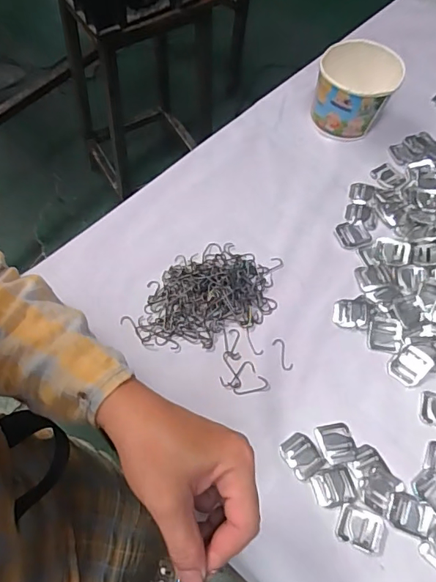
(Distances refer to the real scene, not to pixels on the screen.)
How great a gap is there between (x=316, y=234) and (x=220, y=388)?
0.694 ft

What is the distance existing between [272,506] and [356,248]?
28.3 centimetres

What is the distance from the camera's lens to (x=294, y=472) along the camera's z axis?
0.411m

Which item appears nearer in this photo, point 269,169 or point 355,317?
point 355,317

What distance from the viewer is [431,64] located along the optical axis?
0.683 metres

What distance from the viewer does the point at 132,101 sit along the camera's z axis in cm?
192.1

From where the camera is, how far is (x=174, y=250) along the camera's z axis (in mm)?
510

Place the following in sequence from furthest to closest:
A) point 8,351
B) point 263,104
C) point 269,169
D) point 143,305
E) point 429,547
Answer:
point 263,104
point 269,169
point 143,305
point 429,547
point 8,351

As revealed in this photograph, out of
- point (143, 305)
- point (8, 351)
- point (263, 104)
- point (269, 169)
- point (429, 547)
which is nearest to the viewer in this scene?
point (8, 351)

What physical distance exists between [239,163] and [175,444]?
40.6 cm

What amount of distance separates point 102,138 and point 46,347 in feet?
4.190

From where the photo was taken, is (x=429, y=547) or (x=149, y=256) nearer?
(x=429, y=547)

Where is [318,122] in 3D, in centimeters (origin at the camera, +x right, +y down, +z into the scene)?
(11.7, -20.3, 59.5)

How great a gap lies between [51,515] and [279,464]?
0.662ft

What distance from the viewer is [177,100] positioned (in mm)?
1910

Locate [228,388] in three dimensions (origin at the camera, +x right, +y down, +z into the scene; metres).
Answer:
(0.008, 0.092, 0.437)

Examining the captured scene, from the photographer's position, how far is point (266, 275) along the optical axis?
1.650 feet

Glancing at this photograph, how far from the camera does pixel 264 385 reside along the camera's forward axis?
443mm

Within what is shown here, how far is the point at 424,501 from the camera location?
408mm

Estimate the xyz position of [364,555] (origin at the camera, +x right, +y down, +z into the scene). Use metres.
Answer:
(0.116, 0.215, 0.387)

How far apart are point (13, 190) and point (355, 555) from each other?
1463 millimetres

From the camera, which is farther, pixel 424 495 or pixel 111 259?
pixel 111 259

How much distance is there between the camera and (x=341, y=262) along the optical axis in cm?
52.1
